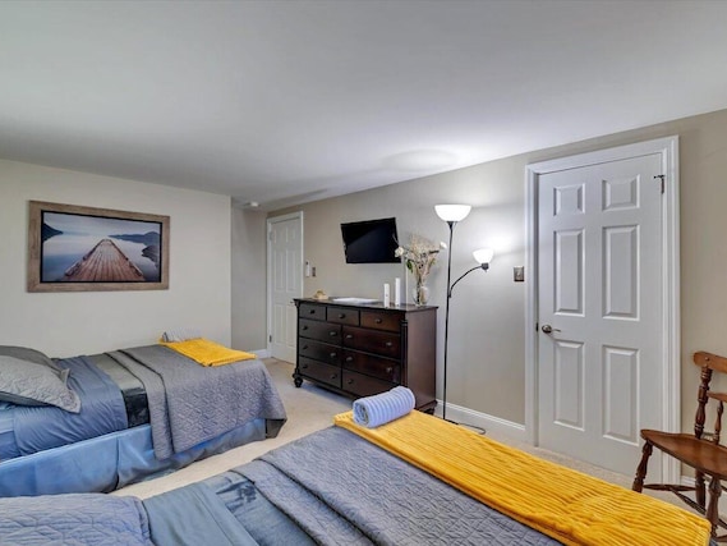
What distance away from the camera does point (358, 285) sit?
4310mm

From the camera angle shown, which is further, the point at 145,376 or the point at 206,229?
the point at 206,229

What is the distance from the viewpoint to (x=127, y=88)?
1907mm

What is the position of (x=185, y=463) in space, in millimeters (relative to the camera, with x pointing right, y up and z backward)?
(-1213, -1302, -2550)

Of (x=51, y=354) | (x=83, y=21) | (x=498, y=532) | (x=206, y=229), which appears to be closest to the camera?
(x=498, y=532)

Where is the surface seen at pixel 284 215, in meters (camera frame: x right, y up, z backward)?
(-1.14, 0.83, -5.37)

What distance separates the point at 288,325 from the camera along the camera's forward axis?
210 inches

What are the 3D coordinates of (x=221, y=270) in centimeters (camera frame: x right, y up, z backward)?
(-173, 3, -454)

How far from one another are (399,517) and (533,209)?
2.43 meters

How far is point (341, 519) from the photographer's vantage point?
1084 millimetres

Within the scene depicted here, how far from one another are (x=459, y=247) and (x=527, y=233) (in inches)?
24.3

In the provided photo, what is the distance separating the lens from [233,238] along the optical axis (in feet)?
17.6

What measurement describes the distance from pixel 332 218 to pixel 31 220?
9.41 feet

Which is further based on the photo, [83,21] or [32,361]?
[32,361]

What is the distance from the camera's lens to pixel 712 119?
2113mm

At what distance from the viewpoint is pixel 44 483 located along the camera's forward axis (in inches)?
80.8

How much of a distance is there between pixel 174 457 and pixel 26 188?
2.72m

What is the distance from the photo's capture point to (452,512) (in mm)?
1126

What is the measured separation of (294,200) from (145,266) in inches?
74.6

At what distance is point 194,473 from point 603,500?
7.77 ft

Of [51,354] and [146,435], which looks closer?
[146,435]

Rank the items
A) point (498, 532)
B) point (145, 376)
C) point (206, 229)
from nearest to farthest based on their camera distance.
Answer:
point (498, 532)
point (145, 376)
point (206, 229)

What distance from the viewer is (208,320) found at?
4430 mm
